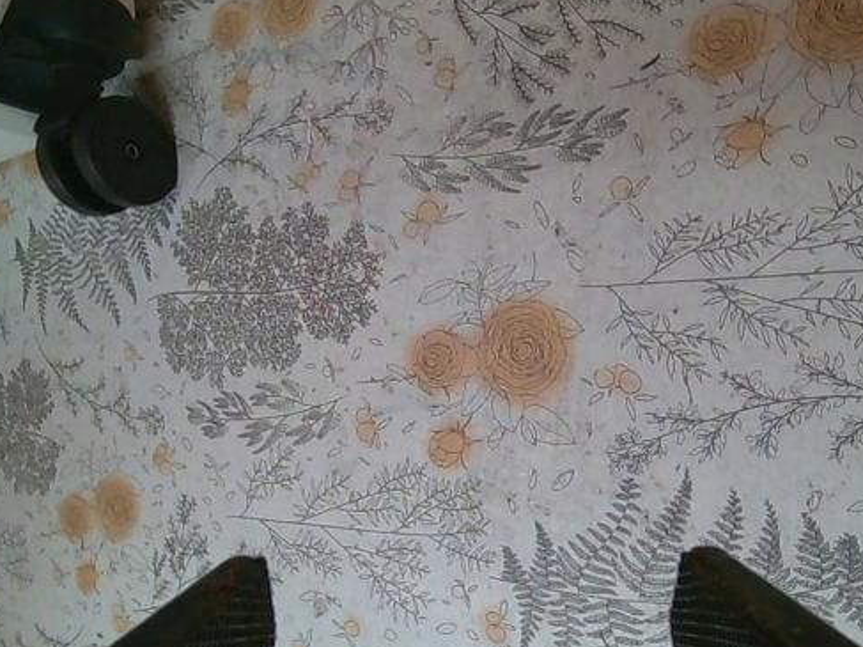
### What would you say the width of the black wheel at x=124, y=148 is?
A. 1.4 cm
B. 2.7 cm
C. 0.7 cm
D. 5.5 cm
D

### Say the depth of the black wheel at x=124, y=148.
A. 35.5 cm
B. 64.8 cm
A

